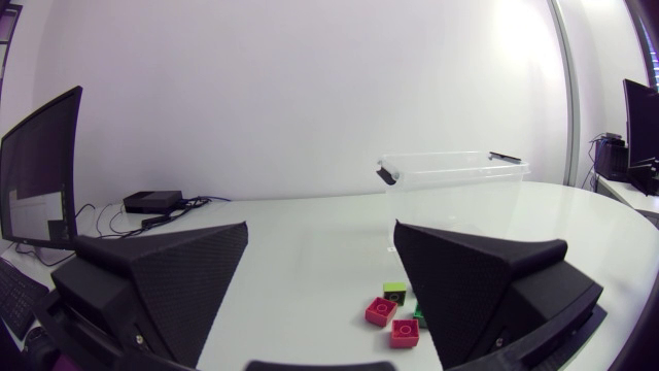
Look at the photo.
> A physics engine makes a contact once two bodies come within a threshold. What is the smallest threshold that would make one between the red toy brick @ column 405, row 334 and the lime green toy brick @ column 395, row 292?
5 cm
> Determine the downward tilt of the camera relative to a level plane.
15 deg
